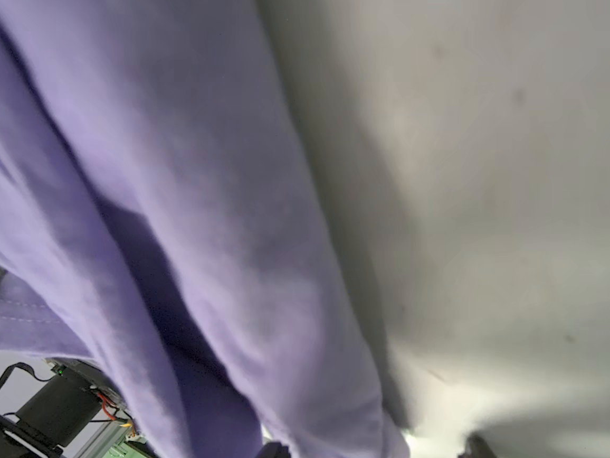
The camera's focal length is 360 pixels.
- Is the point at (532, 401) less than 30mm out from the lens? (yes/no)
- no
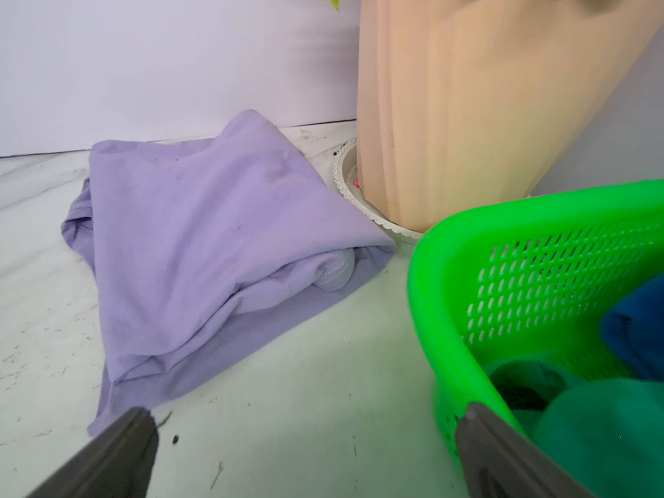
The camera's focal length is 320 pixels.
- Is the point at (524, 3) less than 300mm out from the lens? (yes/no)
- yes
